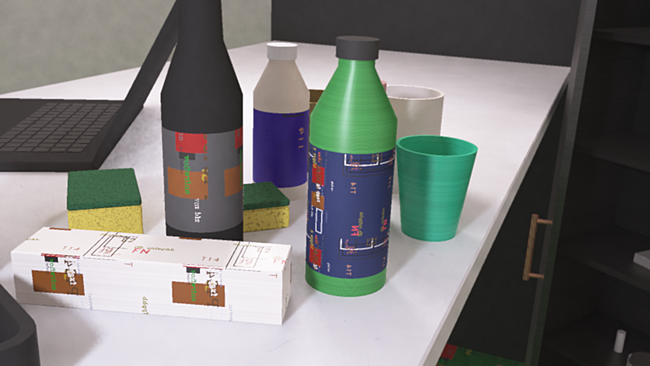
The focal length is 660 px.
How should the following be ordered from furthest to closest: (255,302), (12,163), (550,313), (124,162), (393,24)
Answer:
(393,24), (550,313), (124,162), (12,163), (255,302)

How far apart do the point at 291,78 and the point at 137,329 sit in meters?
0.303

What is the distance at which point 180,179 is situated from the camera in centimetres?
47.9

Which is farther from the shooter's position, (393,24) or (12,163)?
(393,24)

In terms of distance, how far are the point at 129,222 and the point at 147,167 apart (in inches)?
8.21

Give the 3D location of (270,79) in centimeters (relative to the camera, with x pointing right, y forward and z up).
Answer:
(-5.3, 64.4, 10.0)

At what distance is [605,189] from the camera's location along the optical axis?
160.6 centimetres

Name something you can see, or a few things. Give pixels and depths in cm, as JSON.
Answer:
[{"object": "sponge", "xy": [104, 201], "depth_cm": 55.5}, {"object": "bottle", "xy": [281, 123], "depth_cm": 64.7}, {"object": "laptop", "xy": [77, 122], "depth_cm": 90.1}, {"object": "box", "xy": [154, 275], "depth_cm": 44.3}]

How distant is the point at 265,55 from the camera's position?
1.679m

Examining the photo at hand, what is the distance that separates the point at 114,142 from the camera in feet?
2.688

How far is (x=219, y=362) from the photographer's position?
15.86 inches

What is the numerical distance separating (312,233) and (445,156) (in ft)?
0.465

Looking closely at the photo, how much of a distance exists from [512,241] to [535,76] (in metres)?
0.544

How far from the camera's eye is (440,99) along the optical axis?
27.31 inches

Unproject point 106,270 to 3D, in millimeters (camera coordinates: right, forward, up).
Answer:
(-147, 445, -59)

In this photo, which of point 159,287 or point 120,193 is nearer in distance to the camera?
point 159,287

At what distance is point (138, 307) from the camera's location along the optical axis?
1.482 ft

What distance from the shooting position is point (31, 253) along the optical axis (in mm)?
446
